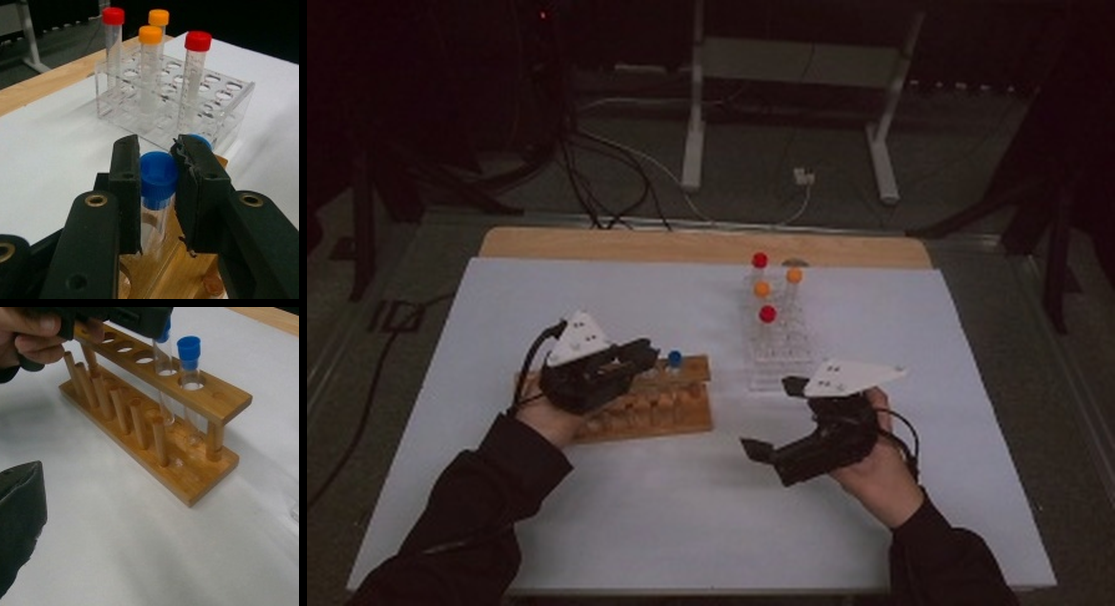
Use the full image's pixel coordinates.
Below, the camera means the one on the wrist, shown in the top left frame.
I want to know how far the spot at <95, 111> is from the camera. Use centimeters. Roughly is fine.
35 centimeters
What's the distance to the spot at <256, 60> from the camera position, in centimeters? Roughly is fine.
50 centimeters
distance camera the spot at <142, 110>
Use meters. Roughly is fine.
0.29 meters
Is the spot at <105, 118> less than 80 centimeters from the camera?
yes
